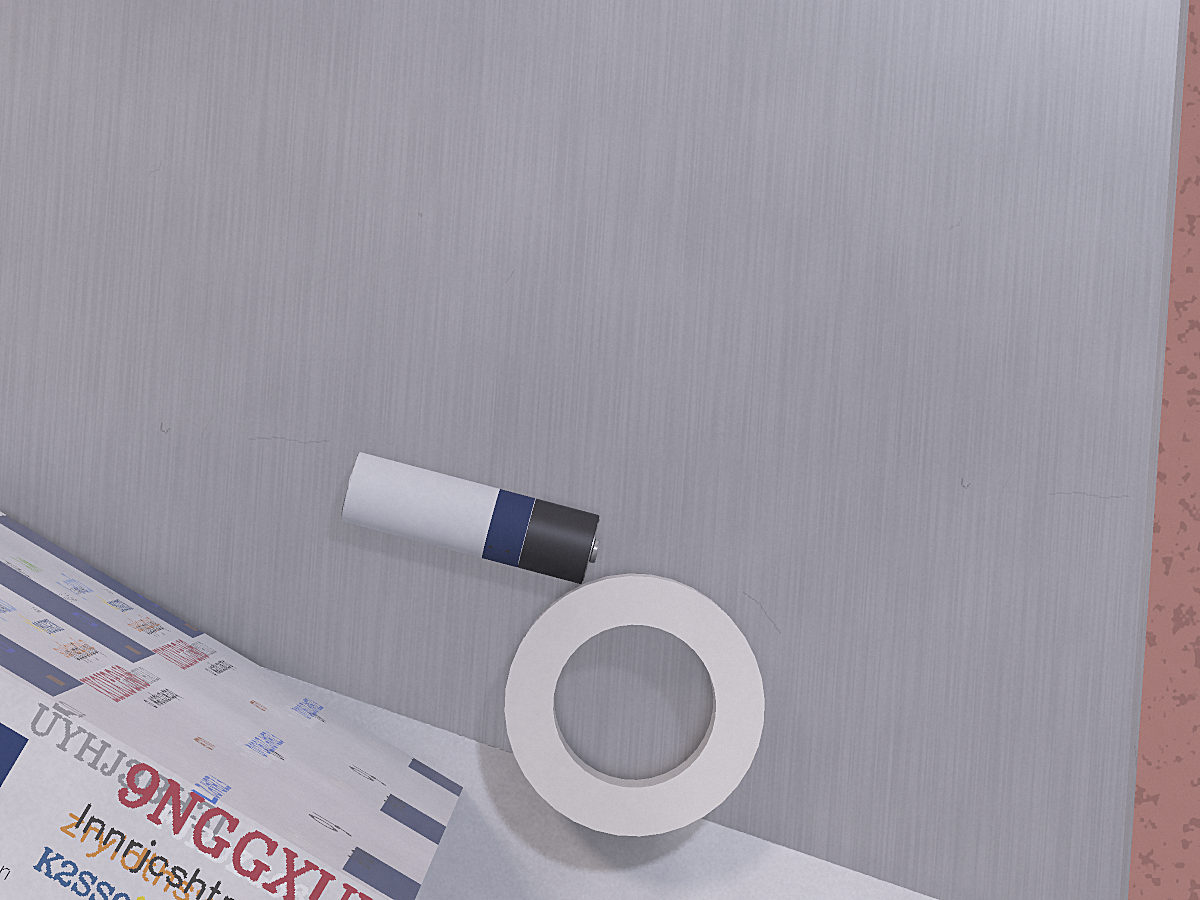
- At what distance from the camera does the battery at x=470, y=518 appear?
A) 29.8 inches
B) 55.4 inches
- A
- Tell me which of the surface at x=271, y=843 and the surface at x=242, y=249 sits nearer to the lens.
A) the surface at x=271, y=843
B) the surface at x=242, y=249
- A
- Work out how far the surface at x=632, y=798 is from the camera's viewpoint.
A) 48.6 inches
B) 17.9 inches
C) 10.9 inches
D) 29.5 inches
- D
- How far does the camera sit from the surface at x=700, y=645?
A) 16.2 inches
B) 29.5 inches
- B
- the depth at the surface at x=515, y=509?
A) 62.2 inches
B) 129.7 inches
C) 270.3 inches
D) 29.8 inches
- D
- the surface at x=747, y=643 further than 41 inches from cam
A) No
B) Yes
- A
